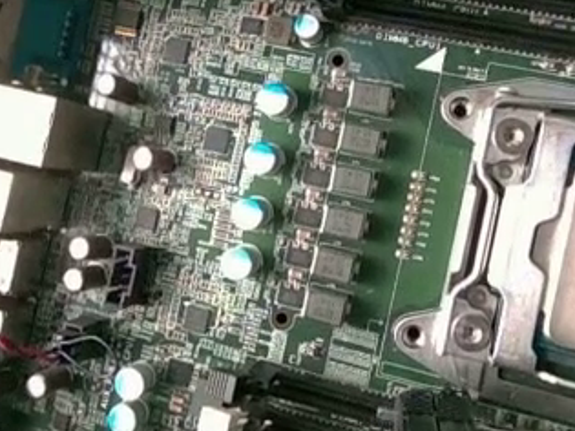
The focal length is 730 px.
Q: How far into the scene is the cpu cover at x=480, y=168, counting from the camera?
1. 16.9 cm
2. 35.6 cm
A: 1
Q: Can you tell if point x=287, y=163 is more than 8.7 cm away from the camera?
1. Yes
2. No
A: 1
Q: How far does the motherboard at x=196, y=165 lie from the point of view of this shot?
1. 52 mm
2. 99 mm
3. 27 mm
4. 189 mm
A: 4
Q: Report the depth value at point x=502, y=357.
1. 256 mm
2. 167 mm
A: 2
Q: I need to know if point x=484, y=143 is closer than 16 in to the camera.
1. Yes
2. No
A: 1
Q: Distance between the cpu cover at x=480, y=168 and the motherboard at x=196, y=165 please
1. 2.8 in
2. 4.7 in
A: 1
